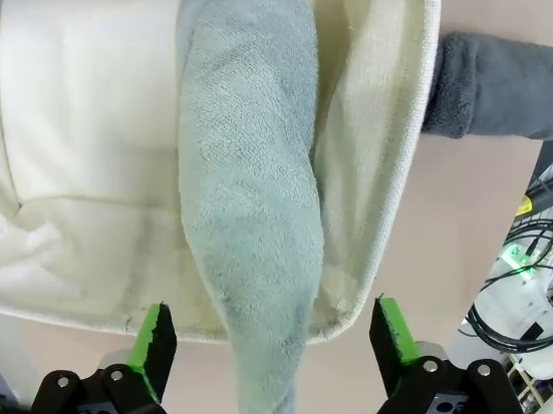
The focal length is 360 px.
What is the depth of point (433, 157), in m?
0.312
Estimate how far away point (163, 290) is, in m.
0.229
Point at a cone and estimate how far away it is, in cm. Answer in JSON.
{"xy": [249, 219], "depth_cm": 15.6}
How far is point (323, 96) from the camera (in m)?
0.240
